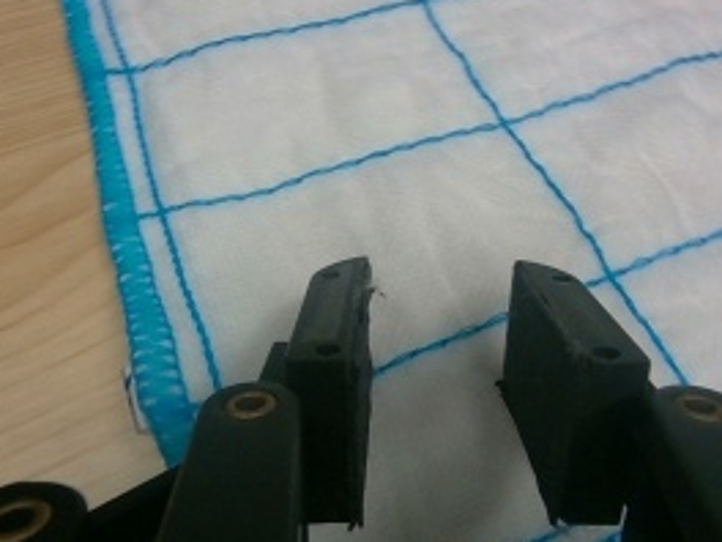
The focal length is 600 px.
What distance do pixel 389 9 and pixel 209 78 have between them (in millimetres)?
54

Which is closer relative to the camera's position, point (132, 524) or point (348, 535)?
point (132, 524)

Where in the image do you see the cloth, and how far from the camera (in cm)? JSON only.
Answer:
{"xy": [572, 130], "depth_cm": 14.6}

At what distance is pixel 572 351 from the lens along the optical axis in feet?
0.239

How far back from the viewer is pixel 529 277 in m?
0.092

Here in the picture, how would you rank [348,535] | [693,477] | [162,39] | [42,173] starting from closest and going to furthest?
1. [693,477]
2. [348,535]
3. [42,173]
4. [162,39]

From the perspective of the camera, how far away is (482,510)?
10.3 centimetres

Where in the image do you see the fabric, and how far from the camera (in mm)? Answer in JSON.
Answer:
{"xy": [436, 324], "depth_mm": 121}

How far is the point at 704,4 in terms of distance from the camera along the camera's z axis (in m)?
0.171

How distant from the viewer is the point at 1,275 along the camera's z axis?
0.122m

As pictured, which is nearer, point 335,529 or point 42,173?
point 335,529

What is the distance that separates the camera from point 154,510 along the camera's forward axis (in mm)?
66

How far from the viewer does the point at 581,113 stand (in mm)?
148

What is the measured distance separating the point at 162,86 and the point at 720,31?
15.2 cm

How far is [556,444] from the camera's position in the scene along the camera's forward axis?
0.077 metres

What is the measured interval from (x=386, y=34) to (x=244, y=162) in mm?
56

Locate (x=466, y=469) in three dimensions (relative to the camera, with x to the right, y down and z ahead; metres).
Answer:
(0.019, 0.036, 0.106)

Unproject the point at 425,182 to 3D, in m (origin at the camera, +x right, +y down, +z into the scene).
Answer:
(0.015, -0.020, 0.138)

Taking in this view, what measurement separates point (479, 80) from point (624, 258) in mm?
60
